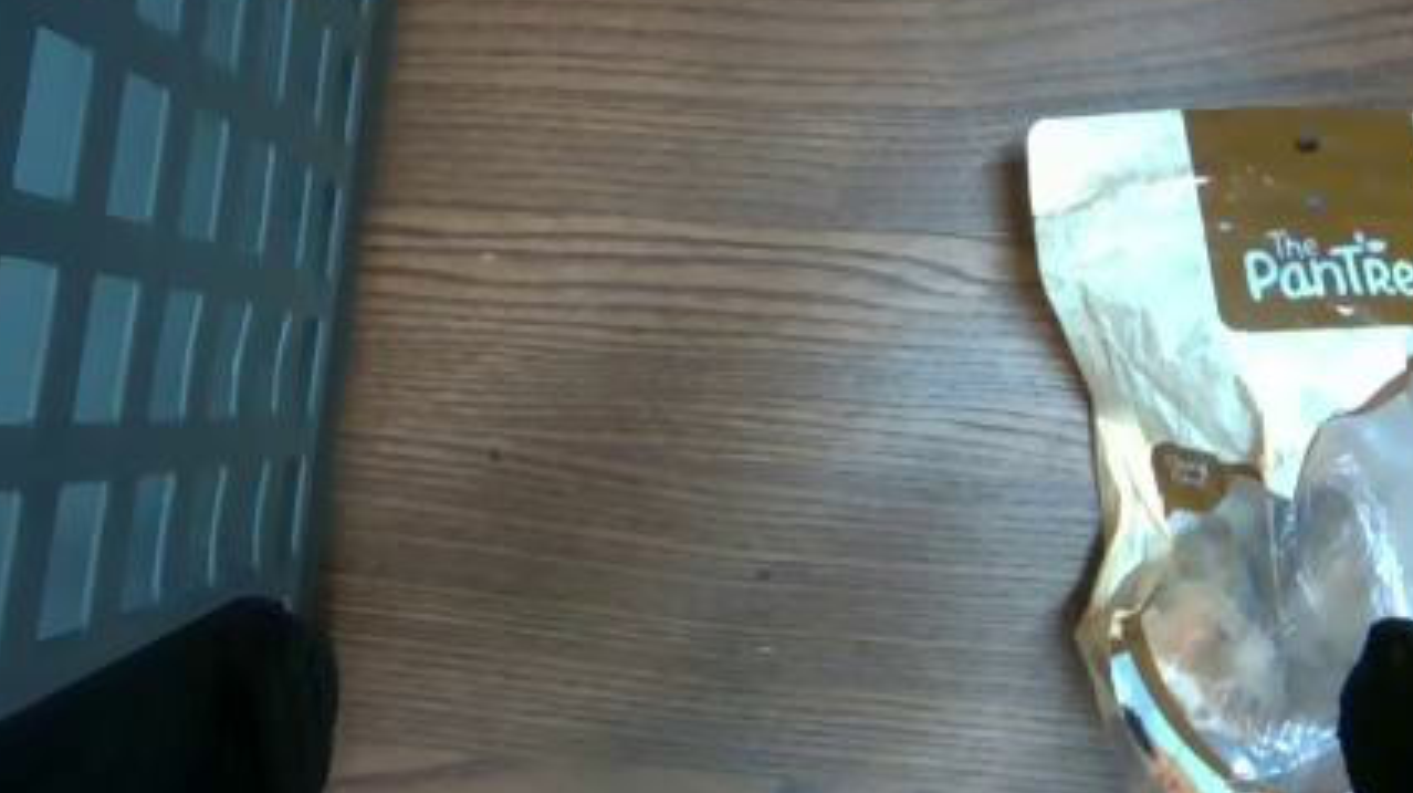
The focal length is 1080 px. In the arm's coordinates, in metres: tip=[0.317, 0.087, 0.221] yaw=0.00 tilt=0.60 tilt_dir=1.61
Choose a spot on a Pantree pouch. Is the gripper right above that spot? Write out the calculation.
Pantree pouch: pixel (1291, 253)
Going straight down, the gripper lands at: (845, 505)
Gap right in the picture: about 0.117 m
Gap up in the picture: about 0.069 m
Picture right, in the arm's axes = (cos(yaw), sin(yaw)) = (cos(0.00), sin(0.00)) = (1.000, 0.000)
Picture up, in the arm's axes = (-sin(yaw), cos(yaw)) = (0.000, 1.000)
Move = gap right * picture right + gap up * picture up = 0.117 * (1.000, 0.000) + 0.069 * (0.000, 1.000) = (0.117, 0.069) m
New position = tip + move = (0.317, 0.087) + (0.117, 0.069) = (0.434, 0.156) m
Distance to move = sqrt(0.117^2 + 0.069^2) = 0.136 m
Lined up (within 0.02 m)? 0.136 >= 0.02, so no
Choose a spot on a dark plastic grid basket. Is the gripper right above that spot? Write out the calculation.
Dark plastic grid basket: pixel (81, 4)
Going straight down, the gripper lands at: (845, 505)
Gap right in the picture: about -0.125 m
Gap up in the picture: about 0.091 m
Picture right, in the arm's axes = (cos(yaw), sin(yaw)) = (cos(0.00), sin(0.00)) = (1.000, 0.000)
Picture up, in the arm's axes = (-sin(yaw), cos(yaw)) = (0.000, 1.000)
Move = gap right * picture right + gap up * picture up = -0.125 * (1.000, 0.000) + 0.091 * (0.000, 1.000) = (-0.125, 0.091) m
New position = tip + move = (0.317, 0.087) + (-0.125, 0.091) = (0.192, 0.178) m
Distance to move = sqrt((-0.125)^2 + 0.091^2) = 0.155 m
Lined up (within 0.02 m)? 0.155 >= 0.02, so no
